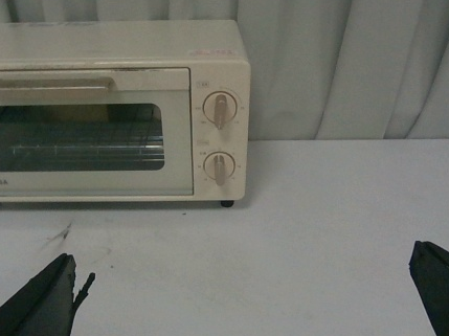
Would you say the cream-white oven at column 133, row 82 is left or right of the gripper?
left
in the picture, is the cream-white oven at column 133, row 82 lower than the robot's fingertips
nope
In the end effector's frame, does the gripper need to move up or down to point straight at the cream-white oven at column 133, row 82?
down
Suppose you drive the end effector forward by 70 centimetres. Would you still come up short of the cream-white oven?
nope
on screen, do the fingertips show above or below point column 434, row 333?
above
